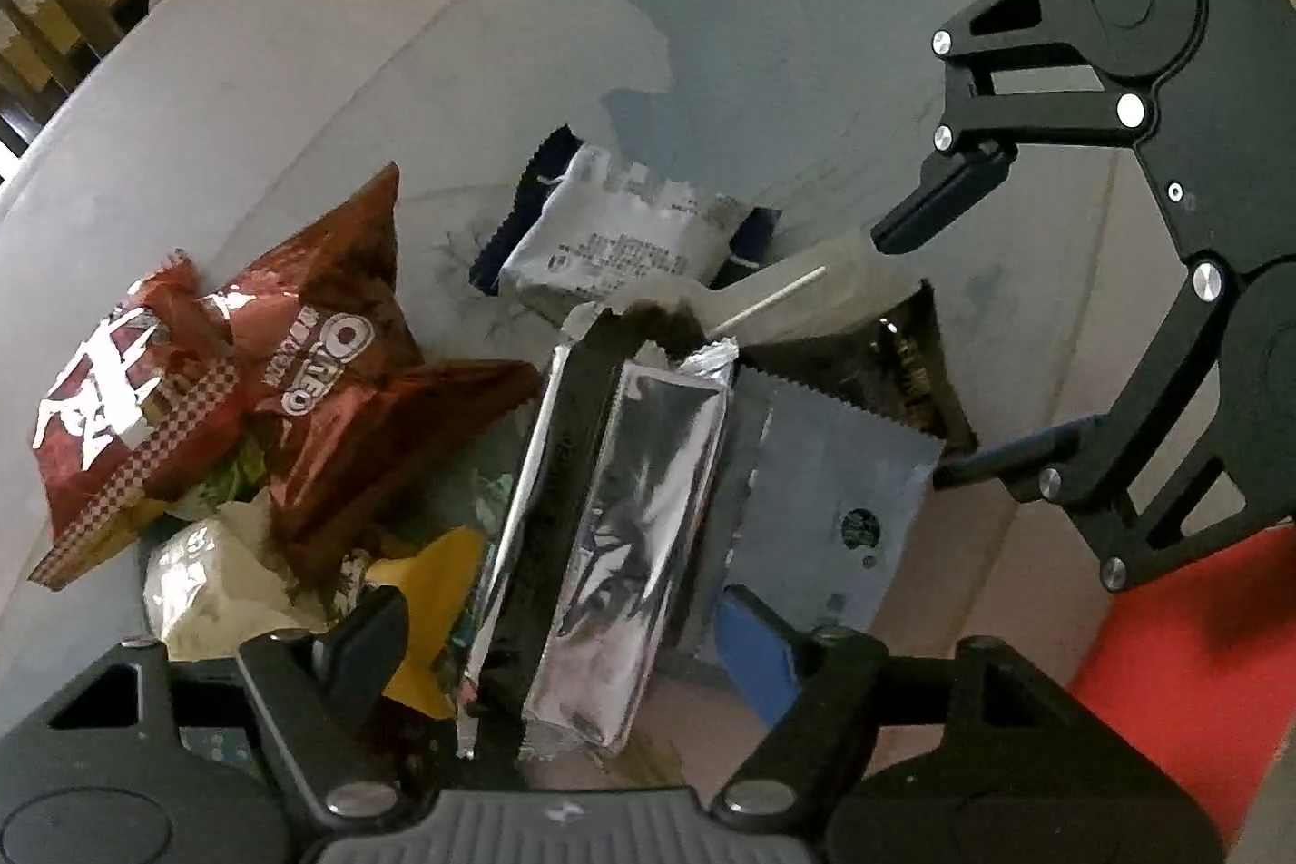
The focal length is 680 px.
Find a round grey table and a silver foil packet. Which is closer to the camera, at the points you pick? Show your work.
Round grey table: at (299, 105), depth ≈ 25.0 cm
Silver foil packet: at (634, 523), depth ≈ 16.4 cm
Depths: 16.4 < 25.0
Answer: silver foil packet
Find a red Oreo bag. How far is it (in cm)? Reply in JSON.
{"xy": [353, 387], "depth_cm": 16.8}
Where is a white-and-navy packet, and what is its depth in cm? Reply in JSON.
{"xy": [625, 241], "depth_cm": 20.1}
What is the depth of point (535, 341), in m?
0.215
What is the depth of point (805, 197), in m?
0.221
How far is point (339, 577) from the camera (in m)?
0.184
